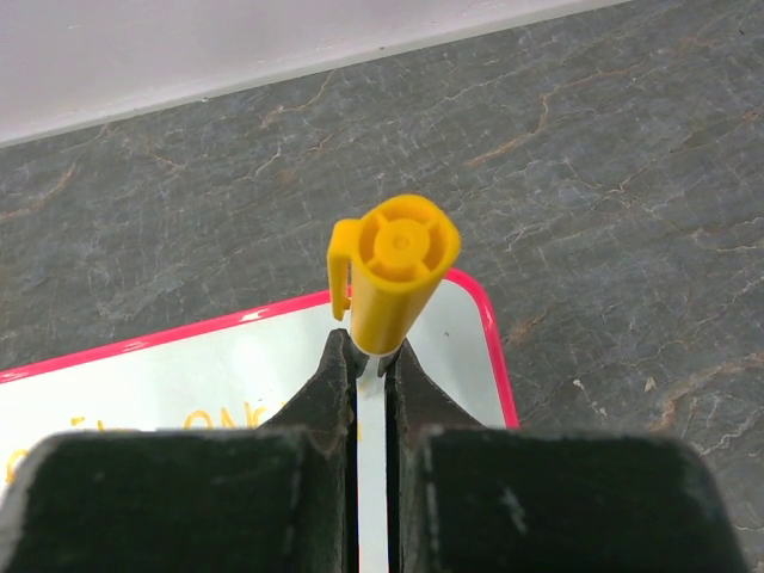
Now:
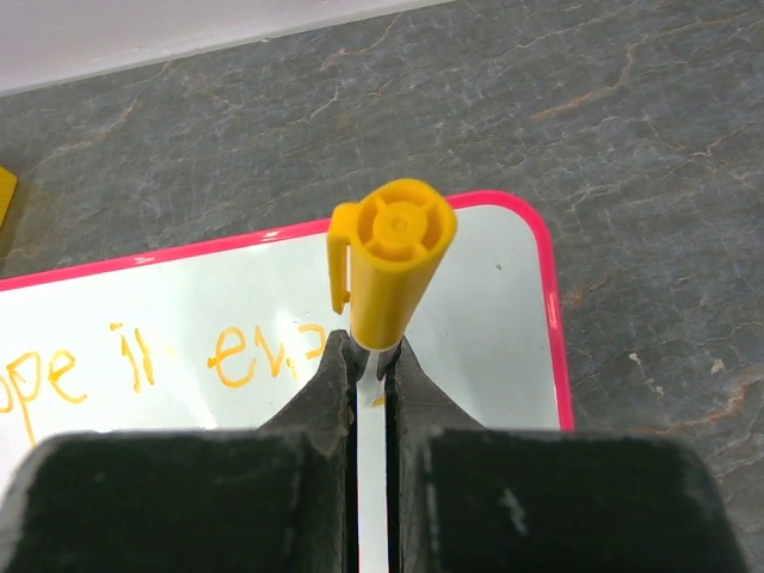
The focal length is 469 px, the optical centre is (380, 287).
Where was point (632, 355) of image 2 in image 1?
[575, 381]
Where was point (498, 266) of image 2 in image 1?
[446, 333]
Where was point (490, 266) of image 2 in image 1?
[437, 331]
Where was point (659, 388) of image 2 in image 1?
[602, 410]
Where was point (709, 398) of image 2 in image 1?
[646, 414]
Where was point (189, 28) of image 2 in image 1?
[125, 90]
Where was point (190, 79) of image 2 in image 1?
[130, 141]
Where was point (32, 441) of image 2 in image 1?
out of view
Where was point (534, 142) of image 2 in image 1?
[469, 188]
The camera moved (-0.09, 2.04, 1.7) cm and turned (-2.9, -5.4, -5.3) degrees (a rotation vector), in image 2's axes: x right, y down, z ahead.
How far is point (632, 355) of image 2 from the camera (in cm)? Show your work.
Match in image 1: (575, 381)
Lens distortion: small
Without the rotation = (575, 381) rotated by (2.9, 5.4, 5.3) degrees = (618, 380)
Disparity in y = 380 - 355 = 25 px
Pixels from centre = 380 - 287 = 93 px
Depth = (focal length · move down - pixels from centre · move ahead) / disparity = (469 · 2.04 - 93 · 1.7) / 25 = (956.76 - 158.1) / 25 = 798.66 / 25 = 31.9 cm
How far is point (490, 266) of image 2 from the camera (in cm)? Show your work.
Match in image 1: (437, 331)
Lens distortion: small
Without the rotation = (437, 331) rotated by (2.9, 5.4, 5.3) degrees = (479, 315)
Disparity in y = 315 - 266 = 49 px
Pixels from centre = 315 - 287 = 28 px
Depth = (focal length · move down - pixels from centre · move ahead) / disparity = (469 · 2.04 - 28 · 1.7) / 49 = (956.76 - 47.6) / 49 = 909.16 / 49 = 18.6 cm
